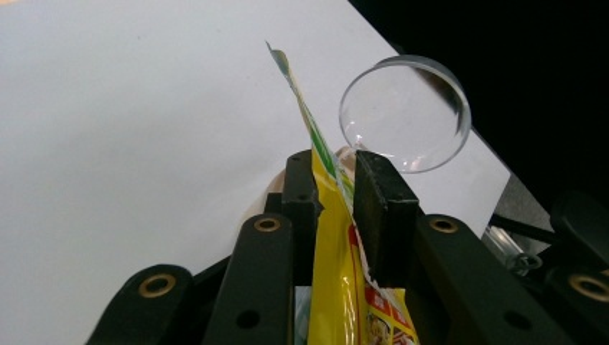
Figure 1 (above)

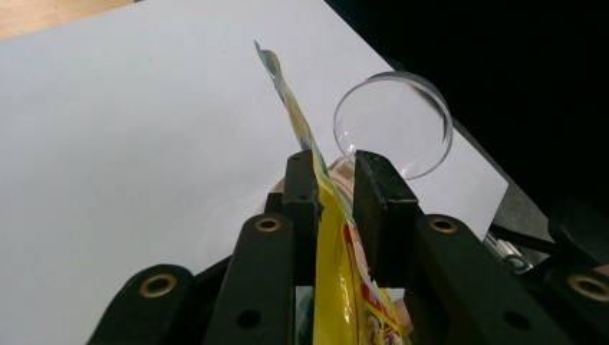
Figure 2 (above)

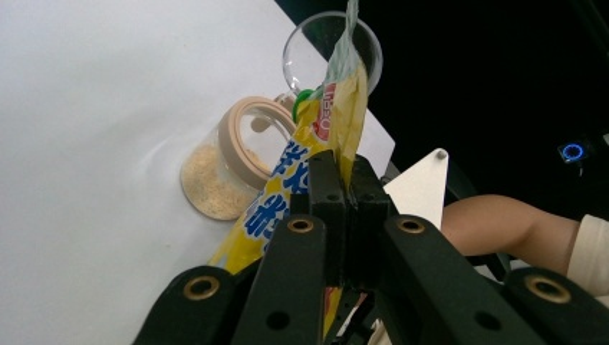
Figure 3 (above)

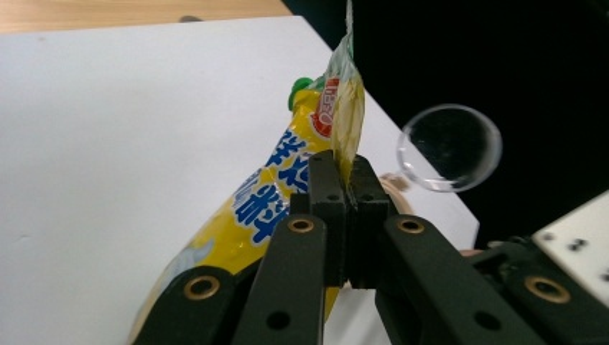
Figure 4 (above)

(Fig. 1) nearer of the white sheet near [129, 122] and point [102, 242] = Point [102, 242].
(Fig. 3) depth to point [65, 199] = 22.7 centimeters.
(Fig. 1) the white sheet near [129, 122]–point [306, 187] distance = 25.1 centimeters.
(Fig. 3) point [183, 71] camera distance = 34.1 centimeters.
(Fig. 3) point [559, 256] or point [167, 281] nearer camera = Point [167, 281].
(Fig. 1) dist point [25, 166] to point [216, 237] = 15.4 centimeters.
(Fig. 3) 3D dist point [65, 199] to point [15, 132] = 5.8 centimeters.
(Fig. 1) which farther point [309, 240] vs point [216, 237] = Point [216, 237].
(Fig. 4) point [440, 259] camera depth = 6.3 centimeters.
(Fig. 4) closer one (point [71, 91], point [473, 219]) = Point [71, 91].
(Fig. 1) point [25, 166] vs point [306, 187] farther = Point [25, 166].
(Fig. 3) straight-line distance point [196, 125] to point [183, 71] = 6.8 centimeters.
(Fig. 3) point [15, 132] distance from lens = 22.3 centimeters.
